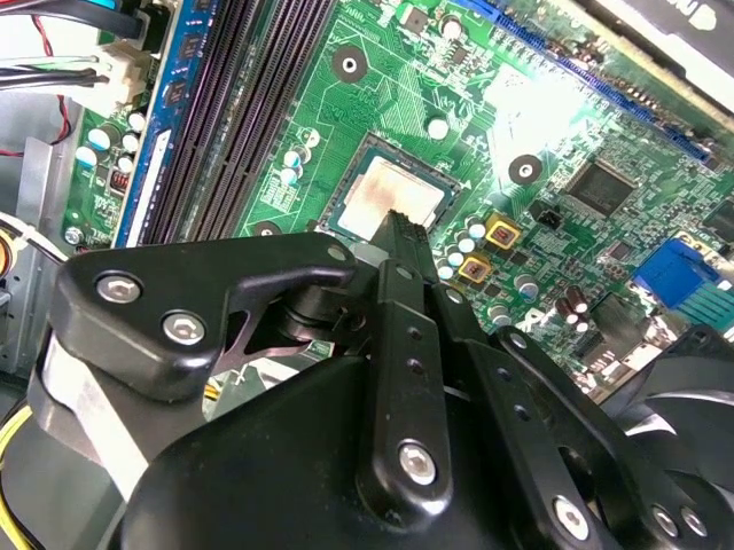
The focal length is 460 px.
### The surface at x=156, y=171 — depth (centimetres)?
16.2 cm

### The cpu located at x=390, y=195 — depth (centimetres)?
17.5 cm

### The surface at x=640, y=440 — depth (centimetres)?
16.3 cm

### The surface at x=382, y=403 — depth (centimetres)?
7.1 cm

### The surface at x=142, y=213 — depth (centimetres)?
16.9 cm

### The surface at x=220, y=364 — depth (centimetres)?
9.6 cm

